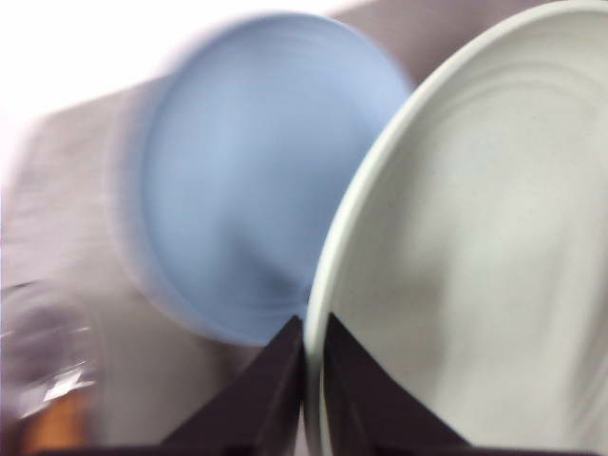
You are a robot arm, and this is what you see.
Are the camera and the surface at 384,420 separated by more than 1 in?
Yes

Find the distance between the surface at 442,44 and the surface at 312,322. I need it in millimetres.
335 mm

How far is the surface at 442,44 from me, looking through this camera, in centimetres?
36.2 cm

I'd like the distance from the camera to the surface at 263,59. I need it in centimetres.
23.6 cm

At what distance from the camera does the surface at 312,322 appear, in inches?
3.8 in

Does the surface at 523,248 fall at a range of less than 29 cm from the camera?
Yes

